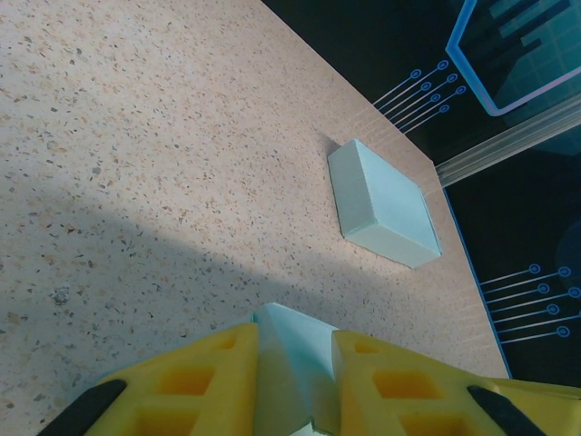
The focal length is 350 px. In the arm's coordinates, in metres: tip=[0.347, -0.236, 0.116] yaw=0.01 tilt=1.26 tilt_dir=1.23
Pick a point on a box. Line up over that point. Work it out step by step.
Box: at (294, 372)
Going straight down, the gripper lands at: (278, 351)
Error right in the image ≈ 0.003 m
Error up in the image ≈ -0.005 m
Image right, in the arm's axes = (cos(yaw), sin(yaw)) = (cos(0.01), sin(0.01)) = (1.000, 0.010)
Image up, in the arm's axes = (-sin(yaw), cos(yaw)) = (-0.010, 1.000)
Move = error right × image right + error up × image up = 0.003 × (1.000, 0.010) + (-0.005) × (-0.010, 1.000) = (0.003, -0.005) m
Target = tip + move = (0.347, -0.236) + (0.003, -0.005) = (0.350, -0.241) m
Length of the move = √(0.003² + (-0.005)²) = 0.006 m
Lined up before the move (within 0.02 m)? 0.006 < 0.02, so yes
